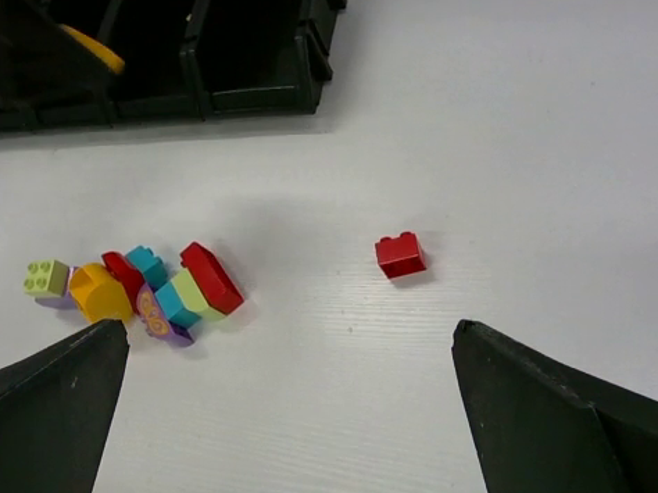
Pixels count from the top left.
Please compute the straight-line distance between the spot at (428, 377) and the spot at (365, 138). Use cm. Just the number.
22.0
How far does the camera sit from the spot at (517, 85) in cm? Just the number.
47.2
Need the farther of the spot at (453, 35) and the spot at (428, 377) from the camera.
spot at (453, 35)
